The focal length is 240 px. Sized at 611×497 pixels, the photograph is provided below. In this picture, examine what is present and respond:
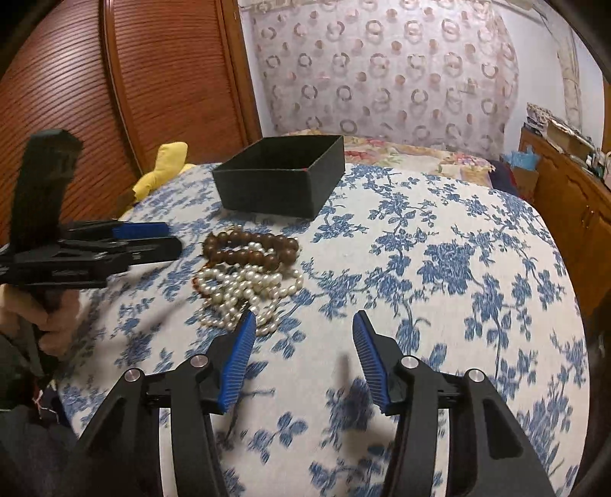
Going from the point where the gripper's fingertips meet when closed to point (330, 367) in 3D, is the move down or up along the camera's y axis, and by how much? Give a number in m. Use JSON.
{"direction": "down", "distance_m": 0.030}

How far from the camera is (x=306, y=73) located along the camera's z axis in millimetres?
1629

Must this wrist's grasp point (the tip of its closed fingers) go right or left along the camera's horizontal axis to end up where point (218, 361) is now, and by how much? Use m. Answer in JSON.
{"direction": "left", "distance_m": 0.035}

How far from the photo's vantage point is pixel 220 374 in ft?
0.249

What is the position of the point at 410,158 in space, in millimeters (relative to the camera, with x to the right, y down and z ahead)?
(547, -513, 1045)

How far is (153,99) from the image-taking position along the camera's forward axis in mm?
668

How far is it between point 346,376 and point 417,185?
25.6 centimetres

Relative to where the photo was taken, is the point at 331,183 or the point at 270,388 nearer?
the point at 270,388

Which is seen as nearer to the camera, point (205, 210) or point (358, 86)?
point (205, 210)

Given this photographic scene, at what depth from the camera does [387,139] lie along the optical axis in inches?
70.89

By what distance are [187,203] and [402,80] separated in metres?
1.962

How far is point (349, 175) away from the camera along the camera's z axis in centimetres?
31.4

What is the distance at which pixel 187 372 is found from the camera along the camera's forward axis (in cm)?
7.0

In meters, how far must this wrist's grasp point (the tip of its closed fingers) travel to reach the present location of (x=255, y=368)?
0.048

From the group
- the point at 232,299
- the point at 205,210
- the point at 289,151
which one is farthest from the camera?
the point at 289,151

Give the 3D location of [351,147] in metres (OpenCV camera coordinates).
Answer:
(0.265, -0.617, 1.201)

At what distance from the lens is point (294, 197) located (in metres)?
0.234

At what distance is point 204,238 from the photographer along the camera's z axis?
0.827 ft

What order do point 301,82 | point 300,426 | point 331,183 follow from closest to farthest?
1. point 300,426
2. point 331,183
3. point 301,82

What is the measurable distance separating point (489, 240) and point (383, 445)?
21.3cm

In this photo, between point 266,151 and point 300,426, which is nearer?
point 300,426

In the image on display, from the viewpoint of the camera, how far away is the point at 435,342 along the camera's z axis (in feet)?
0.428

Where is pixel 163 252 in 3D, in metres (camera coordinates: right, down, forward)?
(-0.103, -0.004, 0.150)

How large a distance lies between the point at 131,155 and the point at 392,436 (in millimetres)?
1102

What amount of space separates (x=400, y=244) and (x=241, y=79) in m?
1.470

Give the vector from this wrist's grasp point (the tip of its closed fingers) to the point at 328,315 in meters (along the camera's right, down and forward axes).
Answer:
(0.016, 0.004, 0.031)

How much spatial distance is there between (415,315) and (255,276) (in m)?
0.119
